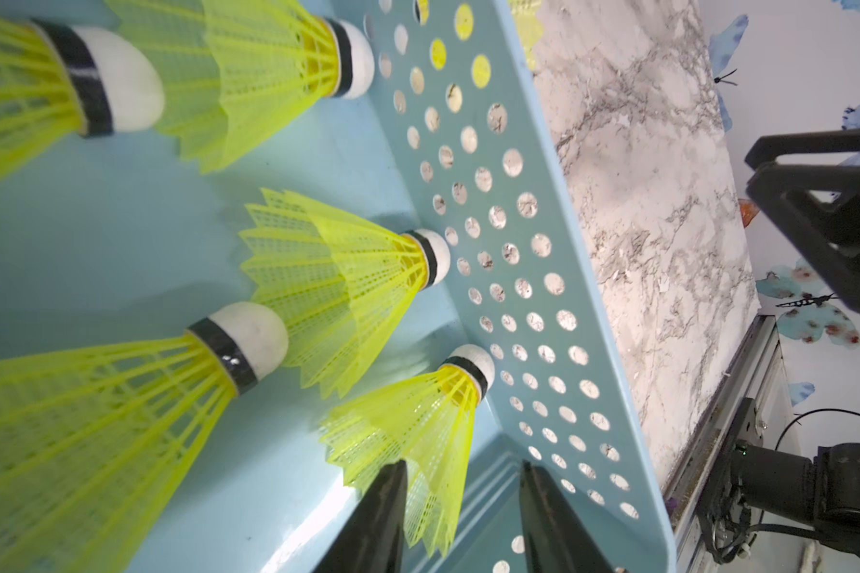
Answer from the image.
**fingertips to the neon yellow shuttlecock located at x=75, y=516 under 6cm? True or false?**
False.

